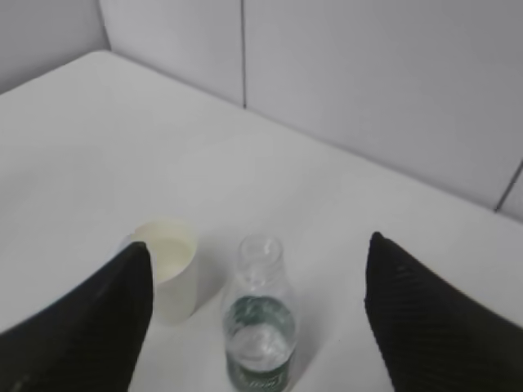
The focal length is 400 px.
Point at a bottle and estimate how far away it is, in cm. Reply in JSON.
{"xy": [258, 304], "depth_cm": 27.4}
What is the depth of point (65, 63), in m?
0.856
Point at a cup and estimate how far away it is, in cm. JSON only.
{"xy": [172, 241], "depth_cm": 39.7}
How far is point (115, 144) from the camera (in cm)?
63.9
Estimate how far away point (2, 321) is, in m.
0.417
